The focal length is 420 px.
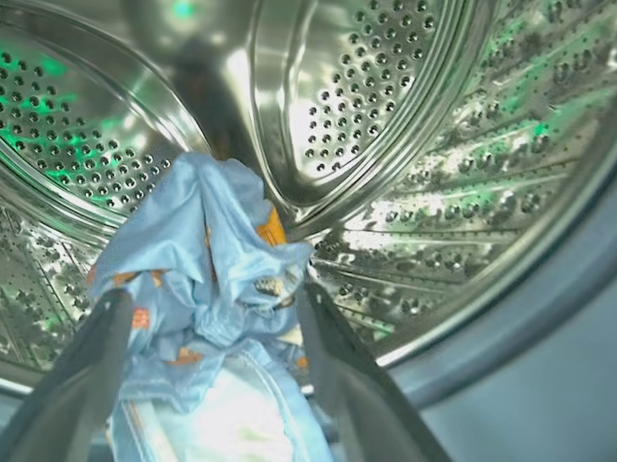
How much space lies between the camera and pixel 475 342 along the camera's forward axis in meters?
0.175

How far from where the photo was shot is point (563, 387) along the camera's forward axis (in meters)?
0.144

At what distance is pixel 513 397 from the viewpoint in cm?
15.5

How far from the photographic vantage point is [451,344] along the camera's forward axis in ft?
0.597

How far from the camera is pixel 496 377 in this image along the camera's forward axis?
16.3 cm
